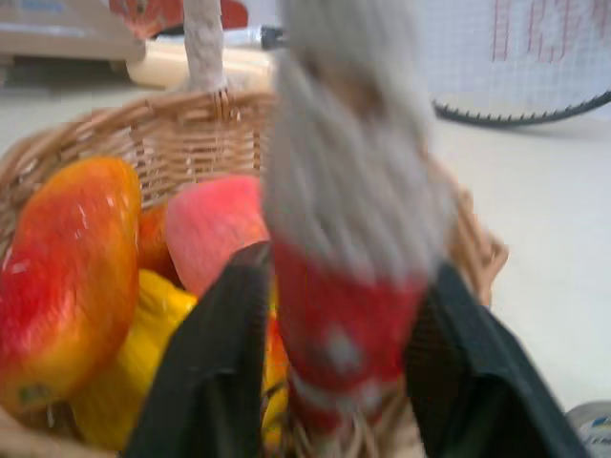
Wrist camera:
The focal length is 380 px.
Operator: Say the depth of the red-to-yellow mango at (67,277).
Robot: 125 millimeters
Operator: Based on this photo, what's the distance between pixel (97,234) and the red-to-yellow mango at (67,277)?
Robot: 19 millimeters
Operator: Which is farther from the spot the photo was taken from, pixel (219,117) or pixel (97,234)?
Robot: pixel (219,117)
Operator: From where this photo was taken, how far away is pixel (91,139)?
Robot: 197 millimeters
